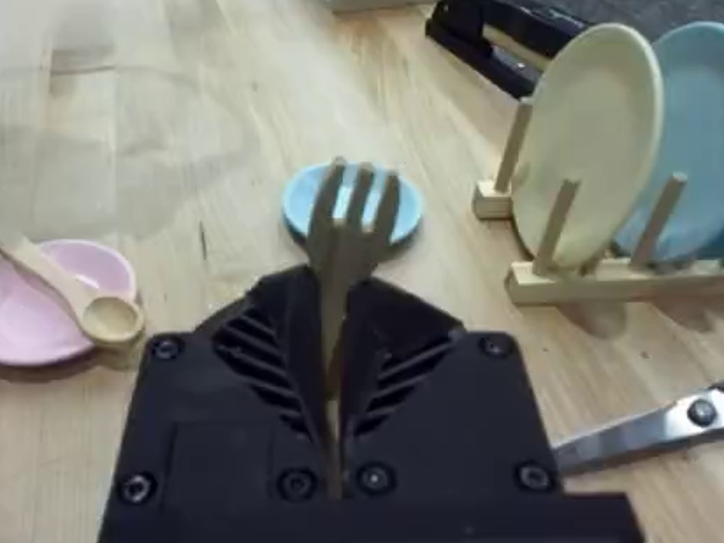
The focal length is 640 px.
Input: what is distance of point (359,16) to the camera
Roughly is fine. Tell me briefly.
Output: In camera coordinates, point (359,16) has a depth of 59 centimetres.
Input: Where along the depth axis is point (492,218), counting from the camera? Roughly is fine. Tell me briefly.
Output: Point (492,218) appears at a camera distance of 39 centimetres.
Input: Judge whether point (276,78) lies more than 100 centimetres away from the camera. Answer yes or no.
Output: No.
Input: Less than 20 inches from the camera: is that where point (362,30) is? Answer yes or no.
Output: No.
